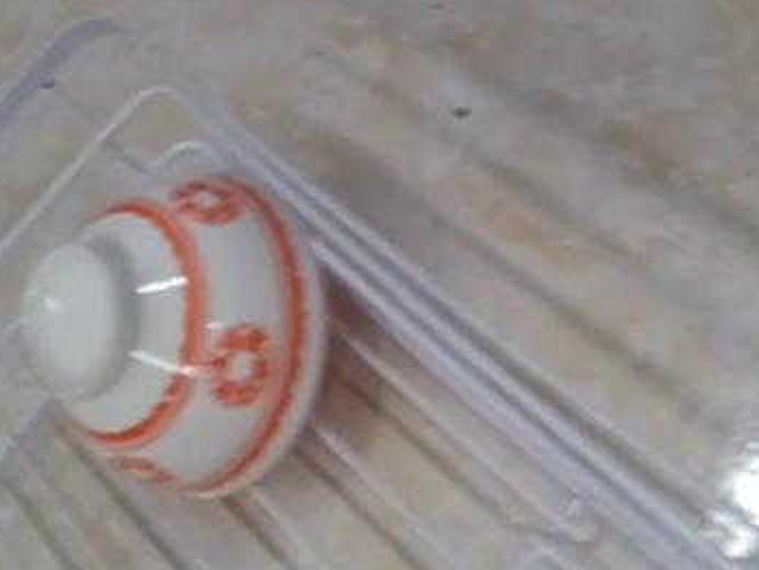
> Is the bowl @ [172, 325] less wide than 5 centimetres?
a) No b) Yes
a)
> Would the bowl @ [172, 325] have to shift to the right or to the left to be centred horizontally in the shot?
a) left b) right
b)
